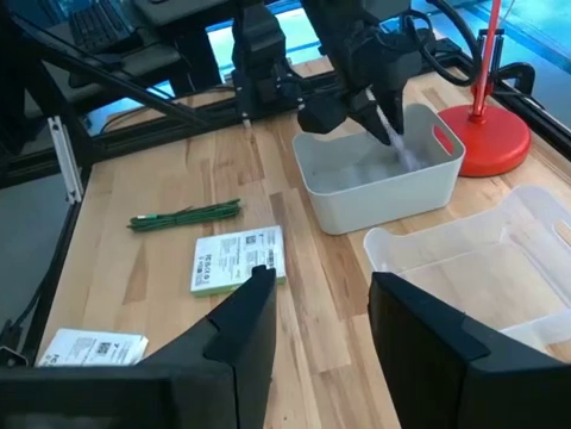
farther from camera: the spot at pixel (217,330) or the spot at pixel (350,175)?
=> The spot at pixel (350,175) is the farther one.
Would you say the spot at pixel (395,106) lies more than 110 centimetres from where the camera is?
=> nope
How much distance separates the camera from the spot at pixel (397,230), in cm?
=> 48.9 centimetres, roughly.
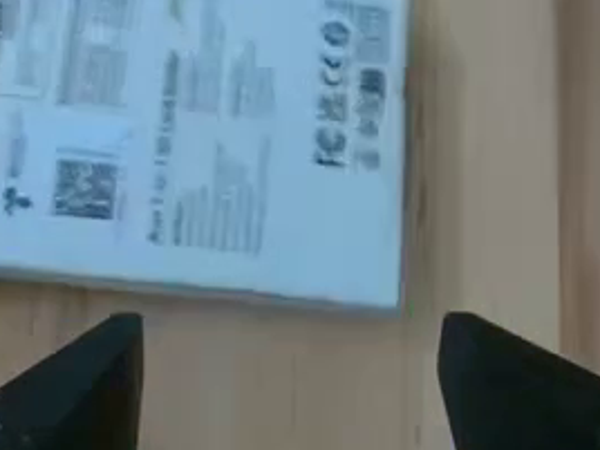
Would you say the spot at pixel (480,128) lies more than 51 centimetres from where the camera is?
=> nope
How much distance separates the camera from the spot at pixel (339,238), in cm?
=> 17.2 centimetres, roughly.
